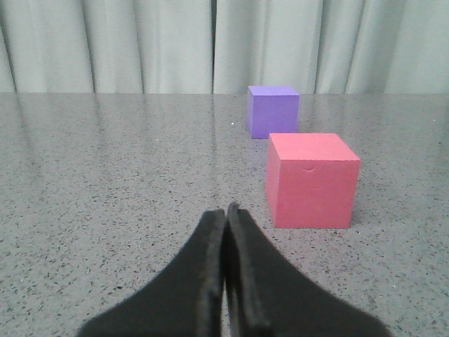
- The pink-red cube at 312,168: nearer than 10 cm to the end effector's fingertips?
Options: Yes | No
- No
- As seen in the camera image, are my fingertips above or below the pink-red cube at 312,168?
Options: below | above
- below
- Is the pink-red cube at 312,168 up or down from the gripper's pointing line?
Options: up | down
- down
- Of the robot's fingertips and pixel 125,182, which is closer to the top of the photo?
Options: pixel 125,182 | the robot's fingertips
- pixel 125,182
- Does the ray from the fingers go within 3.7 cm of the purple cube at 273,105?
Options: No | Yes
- No
